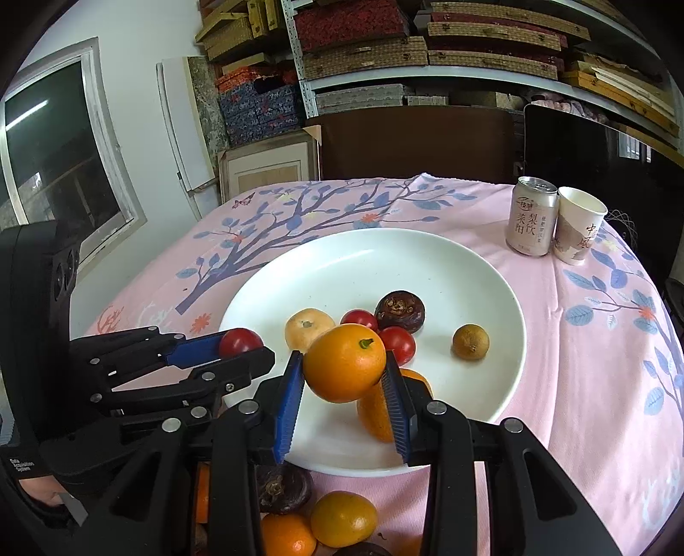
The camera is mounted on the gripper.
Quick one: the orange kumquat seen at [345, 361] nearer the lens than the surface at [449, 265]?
Yes.

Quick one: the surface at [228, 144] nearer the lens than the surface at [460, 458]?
No.

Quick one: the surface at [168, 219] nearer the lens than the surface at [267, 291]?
No.

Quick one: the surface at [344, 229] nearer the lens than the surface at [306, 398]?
No.

